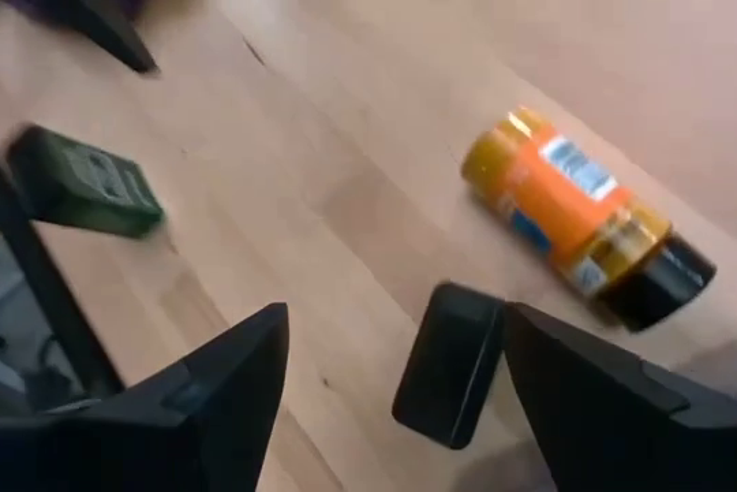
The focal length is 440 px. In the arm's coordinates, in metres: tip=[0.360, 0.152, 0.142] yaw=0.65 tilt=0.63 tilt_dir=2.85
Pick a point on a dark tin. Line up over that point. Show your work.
Dark tin: pixel (448, 361)
Going straight down, the gripper lands at: (460, 311)
Error right in the picture ≈ -0.005 m
Error up in the picture ≈ -0.019 m
Picture right, in the arm's axes = (cos(yaw), sin(yaw)) = (cos(0.65), sin(0.65)) = (0.796, 0.605)
Picture up, in the arm's axes = (-sin(yaw), cos(yaw)) = (-0.605, 0.796)
Move = error right · picture right + error up · picture up = -0.005 · (0.796, 0.605) + (-0.019) · (-0.605, 0.796) = (0.008, -0.018) m
Goal = tip + move = (0.360, 0.152) + (0.008, -0.018) = (0.368, 0.134) m
Distance to move = √(0.008² + (-0.018)²) = 0.01970 m
Lined up before the move (within 0.02 m)? 0.01970 < 0.02, so yes
